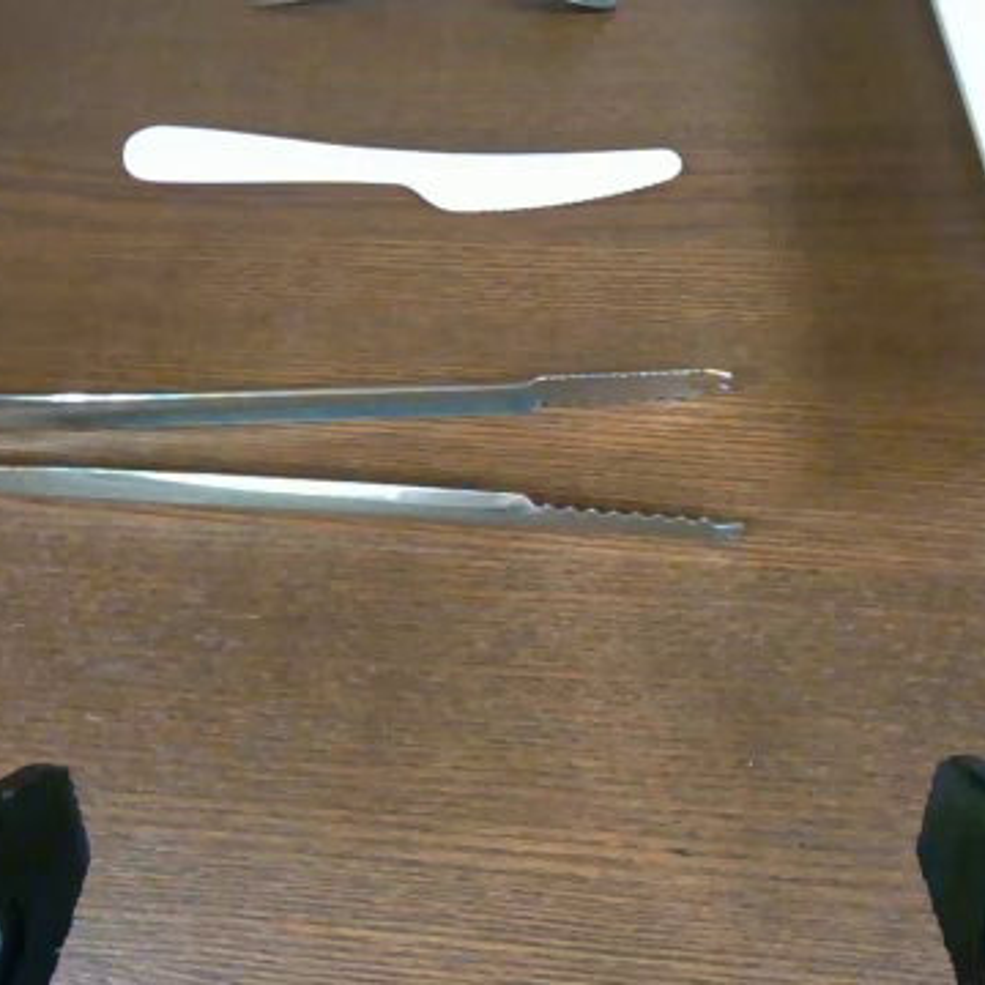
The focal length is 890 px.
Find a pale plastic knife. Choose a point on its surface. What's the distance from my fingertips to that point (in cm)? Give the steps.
Where the fingertips would meet: at (501, 809), depth ≈ 9.5 cm
Pale plastic knife: at (181, 154), depth ≈ 28.6 cm
Ahead = object depth − fingertip depth = 28.6 − 9.5 = 19.1 cm
Right of the fingertips ≈ -10.5 cm
Down from the fingertips ≈ -14.4 cm
Total distance = √(ahead² + right² + down²) = √(19.1² + (-10.5)² + (-14.4)²) = 26.1 cm
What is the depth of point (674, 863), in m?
0.178
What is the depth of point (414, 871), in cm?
18.2
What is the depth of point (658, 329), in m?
0.236
